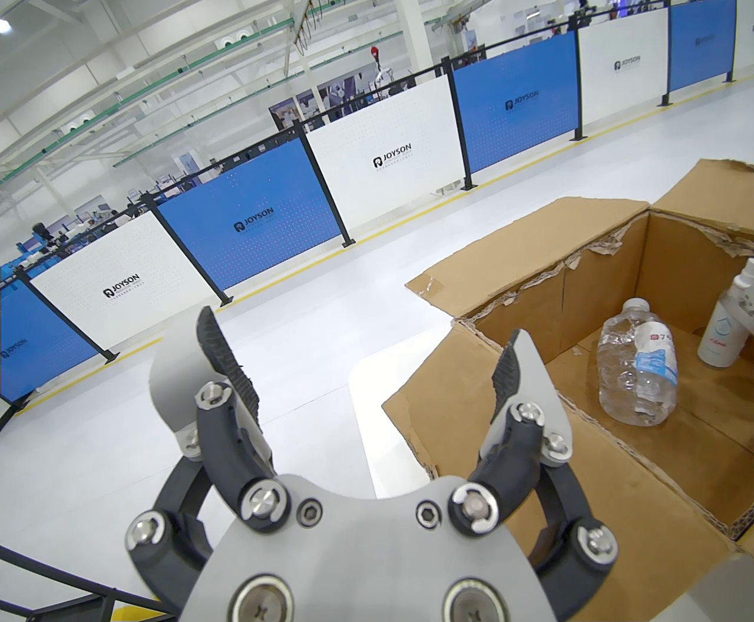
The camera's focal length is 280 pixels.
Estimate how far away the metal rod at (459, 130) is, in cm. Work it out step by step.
Real size ≈ 116.5 cm
Edge pixels: (447, 56), (469, 189)
Apparent size = √((469 - 447)² + (189 - 56)²) = 135 px
Distance from the camera = focal length × real size / apparent size = 280 × 116.5 / 135 = 241.6 cm
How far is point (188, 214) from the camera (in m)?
2.470
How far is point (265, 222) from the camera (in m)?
2.643
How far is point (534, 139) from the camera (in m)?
2.841
